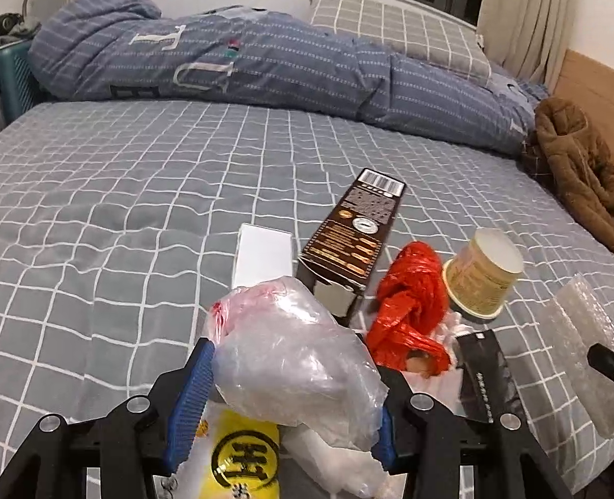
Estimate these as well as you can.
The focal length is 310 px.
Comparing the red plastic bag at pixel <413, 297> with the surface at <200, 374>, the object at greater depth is the red plastic bag at pixel <413, 297>.
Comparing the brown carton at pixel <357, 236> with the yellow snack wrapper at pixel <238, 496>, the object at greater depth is the brown carton.
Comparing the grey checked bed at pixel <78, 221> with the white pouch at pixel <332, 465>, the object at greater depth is the grey checked bed.
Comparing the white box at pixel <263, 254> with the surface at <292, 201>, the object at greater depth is the surface at <292, 201>.
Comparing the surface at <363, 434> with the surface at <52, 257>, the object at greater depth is the surface at <52, 257>.
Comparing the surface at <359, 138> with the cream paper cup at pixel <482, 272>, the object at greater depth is the surface at <359, 138>.
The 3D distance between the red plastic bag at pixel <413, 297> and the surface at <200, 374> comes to 19 cm.
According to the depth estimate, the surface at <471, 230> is 43 cm from the camera.
